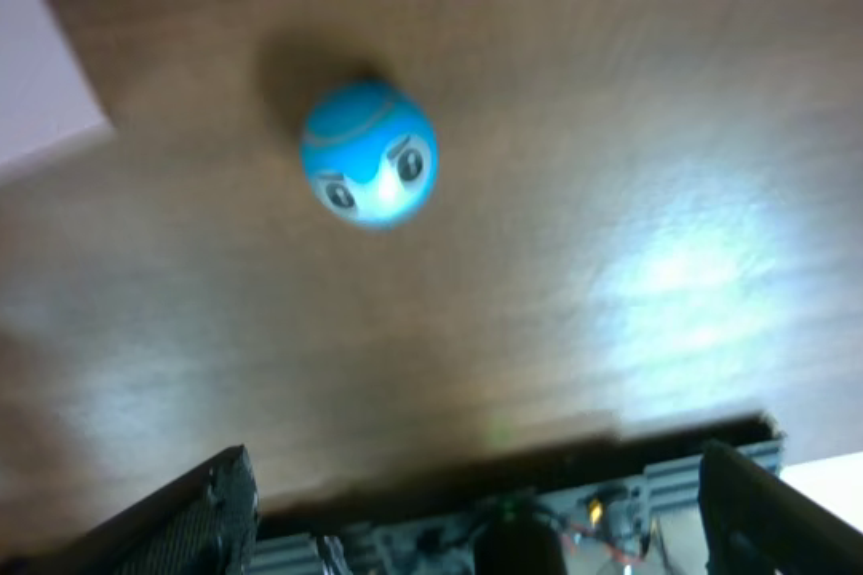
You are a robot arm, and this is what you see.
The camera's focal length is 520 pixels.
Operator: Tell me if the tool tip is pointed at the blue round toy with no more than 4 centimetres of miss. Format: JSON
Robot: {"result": false}
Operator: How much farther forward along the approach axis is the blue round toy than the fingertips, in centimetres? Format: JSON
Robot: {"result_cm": 13.5}
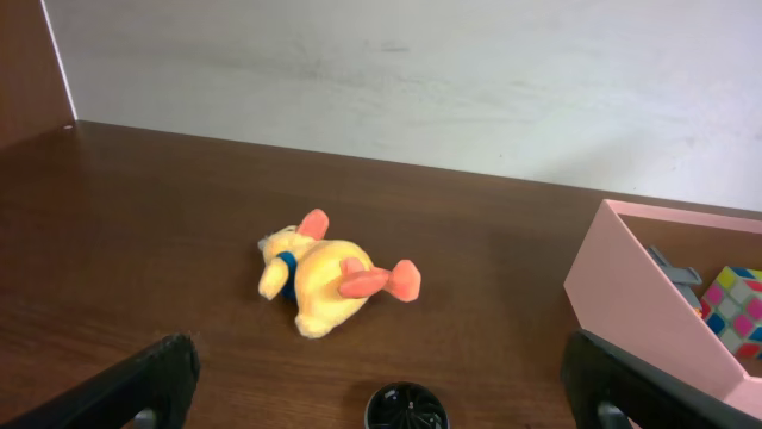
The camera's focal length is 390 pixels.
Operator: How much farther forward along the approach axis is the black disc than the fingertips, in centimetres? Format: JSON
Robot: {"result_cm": 9.4}
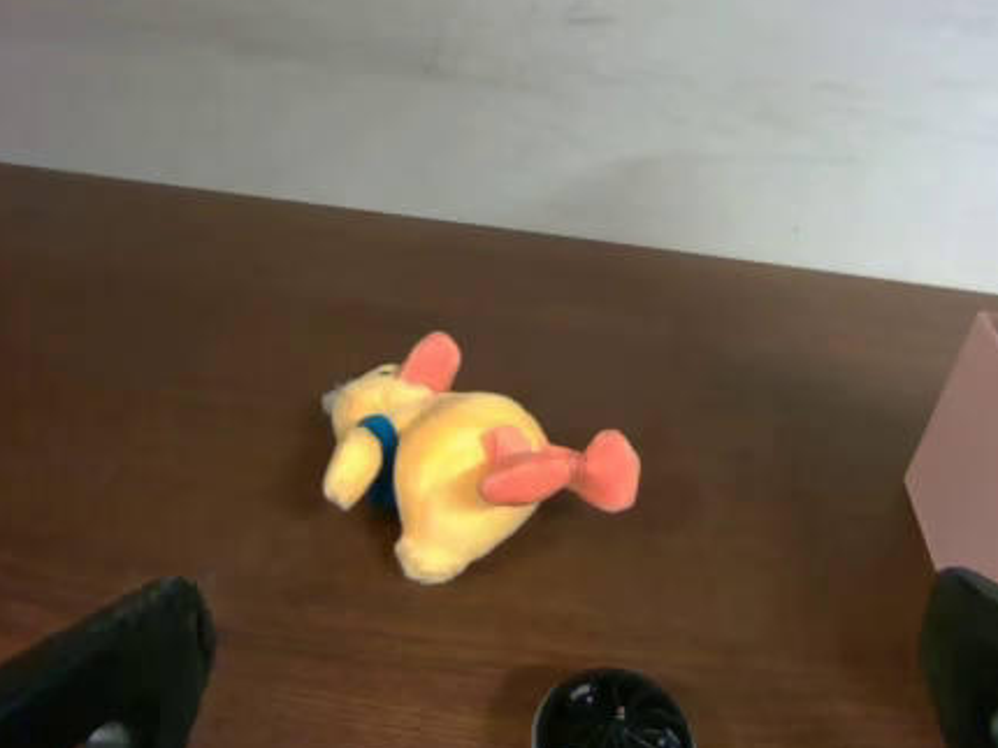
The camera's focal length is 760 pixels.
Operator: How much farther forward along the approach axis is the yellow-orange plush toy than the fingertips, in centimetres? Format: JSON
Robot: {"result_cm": 17.7}
